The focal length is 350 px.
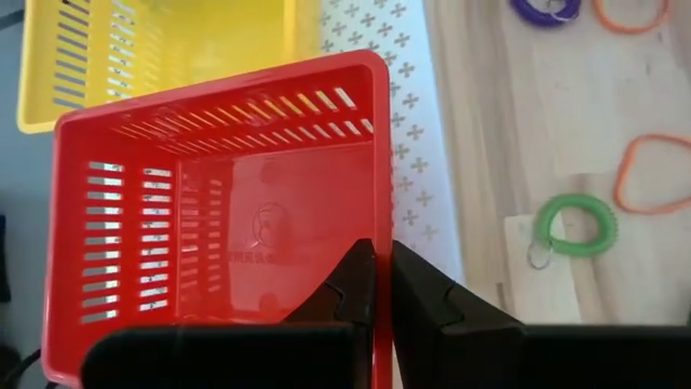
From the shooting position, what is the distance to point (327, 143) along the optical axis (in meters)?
0.157

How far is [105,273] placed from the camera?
15.8 centimetres

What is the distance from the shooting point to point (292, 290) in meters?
0.162

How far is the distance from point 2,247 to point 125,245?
2294 millimetres

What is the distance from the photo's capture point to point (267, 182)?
170 millimetres

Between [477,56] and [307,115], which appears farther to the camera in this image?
[477,56]

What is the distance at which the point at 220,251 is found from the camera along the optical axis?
0.574ft

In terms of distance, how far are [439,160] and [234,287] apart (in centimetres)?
11.7

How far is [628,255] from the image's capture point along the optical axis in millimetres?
251

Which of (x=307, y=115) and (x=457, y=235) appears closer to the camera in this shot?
(x=307, y=115)

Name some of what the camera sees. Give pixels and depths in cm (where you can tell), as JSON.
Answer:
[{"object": "green coil band", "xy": [579, 225]}, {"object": "red basket", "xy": [216, 205], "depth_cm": 17.8}]

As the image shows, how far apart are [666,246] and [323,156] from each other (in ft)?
0.839

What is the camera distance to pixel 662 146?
25.0 cm

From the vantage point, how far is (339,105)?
0.122 meters

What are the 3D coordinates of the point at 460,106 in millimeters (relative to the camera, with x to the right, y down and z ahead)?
(95, -78, 297)

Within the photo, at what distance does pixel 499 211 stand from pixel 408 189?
147mm

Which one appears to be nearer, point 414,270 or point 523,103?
point 414,270

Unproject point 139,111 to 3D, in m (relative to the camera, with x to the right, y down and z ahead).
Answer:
(-0.080, -0.033, 0.133)
